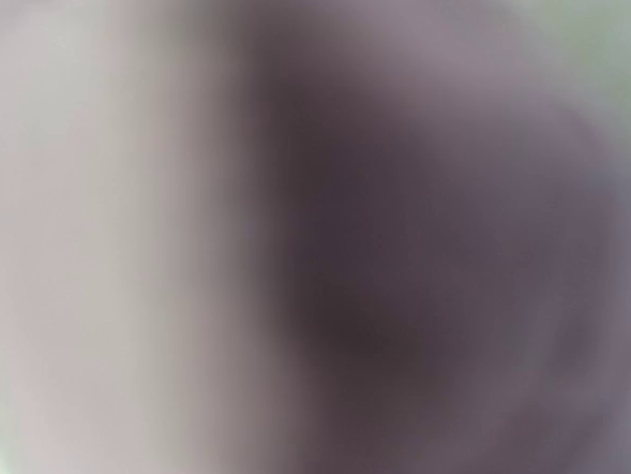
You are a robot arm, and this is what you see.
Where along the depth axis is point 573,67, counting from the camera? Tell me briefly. I'd say 10.0 inches.
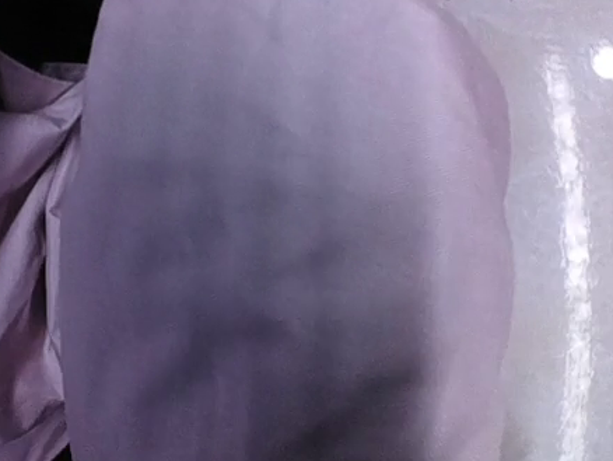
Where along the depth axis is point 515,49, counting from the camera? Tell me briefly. I'd say 4.5 inches.
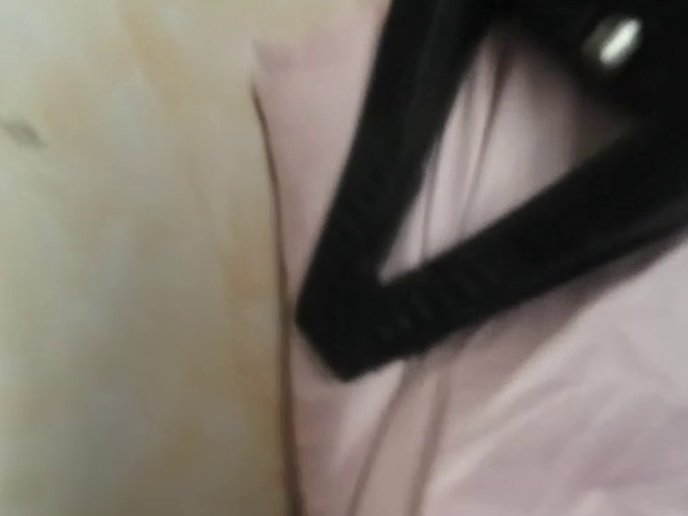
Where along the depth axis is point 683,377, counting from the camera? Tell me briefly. I'd say 5.3 inches.
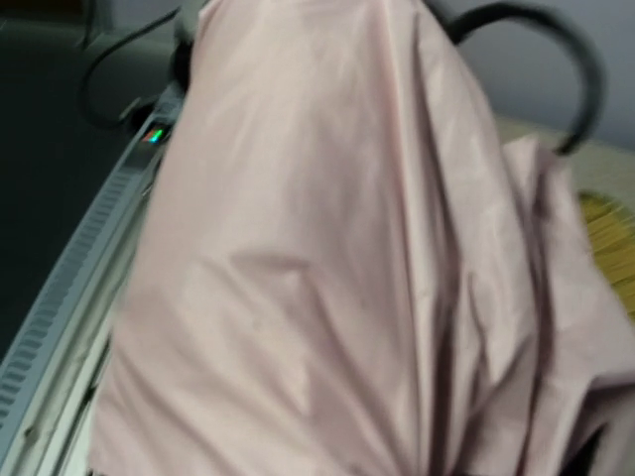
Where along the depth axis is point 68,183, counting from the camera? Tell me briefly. I'd say 20.4 inches.
